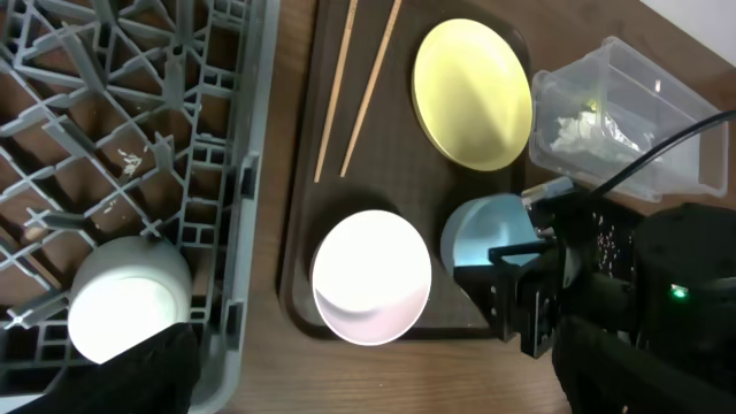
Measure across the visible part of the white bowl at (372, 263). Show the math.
Physical span ≈ 11.6 cm
Opposite edges: (328, 235), (415, 321)
Span in pixels = √((415 - 328)² + (321 - 235)²) = 122 px
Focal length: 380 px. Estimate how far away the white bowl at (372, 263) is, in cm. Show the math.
Depth = focal length · physical span / span in pixels = 380 · 11.6 / 122 = 36.1 cm
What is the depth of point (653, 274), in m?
0.195
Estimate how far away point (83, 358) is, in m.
0.264
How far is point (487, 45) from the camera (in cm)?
46.9
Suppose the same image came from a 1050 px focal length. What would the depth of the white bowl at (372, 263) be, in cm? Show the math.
Depth = focal length · physical span / span in pixels = 1050 · 11.6 / 122 = 99.8 cm
